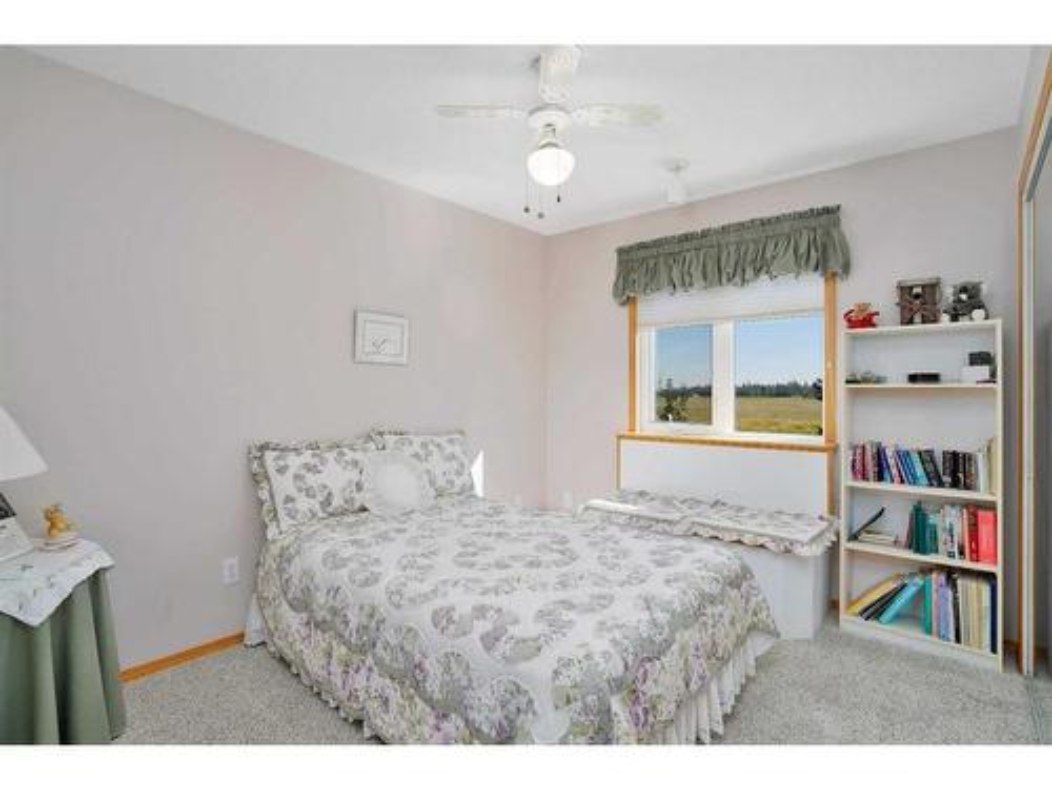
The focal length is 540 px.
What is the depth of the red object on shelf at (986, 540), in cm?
242.8
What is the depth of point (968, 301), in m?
2.584
